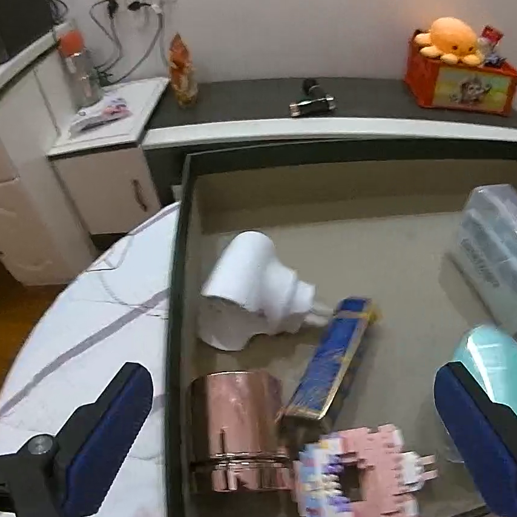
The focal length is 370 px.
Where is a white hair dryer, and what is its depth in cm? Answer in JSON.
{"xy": [248, 287], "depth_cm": 17.8}
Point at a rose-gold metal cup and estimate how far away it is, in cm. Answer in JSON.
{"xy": [236, 424], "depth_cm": 14.5}
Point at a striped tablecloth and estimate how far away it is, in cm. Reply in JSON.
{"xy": [88, 348], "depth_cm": 21.1}
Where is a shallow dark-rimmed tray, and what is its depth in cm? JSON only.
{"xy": [177, 348], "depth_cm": 16.3}
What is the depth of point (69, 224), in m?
1.022
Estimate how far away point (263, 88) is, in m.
1.069
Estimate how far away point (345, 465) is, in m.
0.152
